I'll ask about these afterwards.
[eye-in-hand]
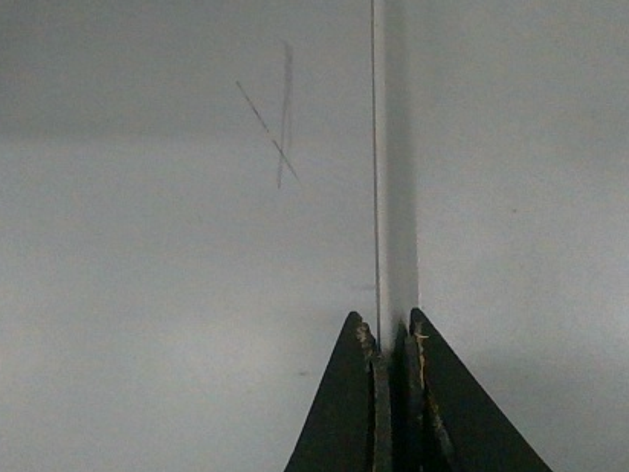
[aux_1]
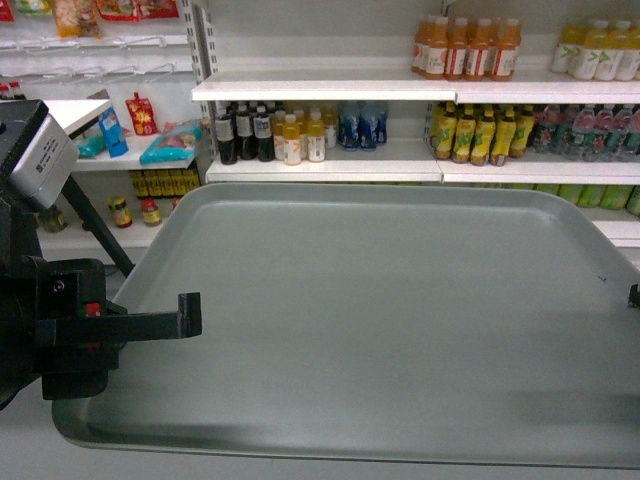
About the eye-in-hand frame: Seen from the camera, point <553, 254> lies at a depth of 11 cm.
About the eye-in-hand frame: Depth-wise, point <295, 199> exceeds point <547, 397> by 91 cm.
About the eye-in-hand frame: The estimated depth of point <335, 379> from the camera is 8 cm.
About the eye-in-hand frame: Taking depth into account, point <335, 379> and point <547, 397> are 5 cm apart.
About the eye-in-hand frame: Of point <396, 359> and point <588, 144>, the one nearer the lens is point <396, 359>.
